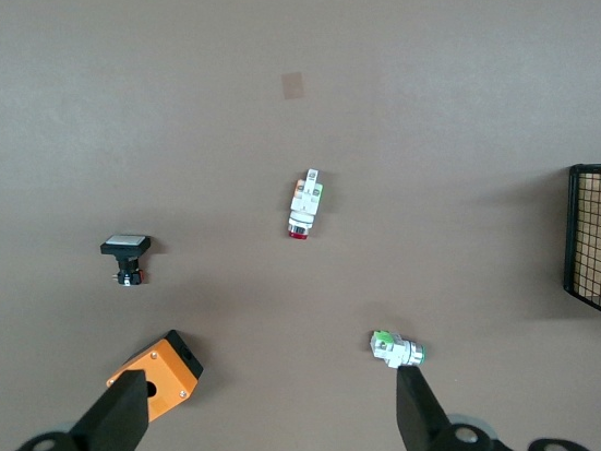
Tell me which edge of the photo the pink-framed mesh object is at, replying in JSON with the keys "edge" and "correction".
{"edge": "right", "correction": "The frame of the mesh object is black, not pink."}
From this vantage point, how far off is the spot near 124,256, in inches?
19.8 inches
Quick one: depth of the white-green switch near 397,347, in inches?
20.0 inches
distance camera the orange box near 156,370
(in inches)
19.3 inches
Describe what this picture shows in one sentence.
Dark gripper fingers reach in from the bottom over a plain grey-beige surface holding a few small switch-like parts and an orange and black block, with part of a black-framed mesh object at the right edge.
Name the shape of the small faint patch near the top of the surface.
Roughly square
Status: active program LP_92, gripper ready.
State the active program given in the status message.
LP_92
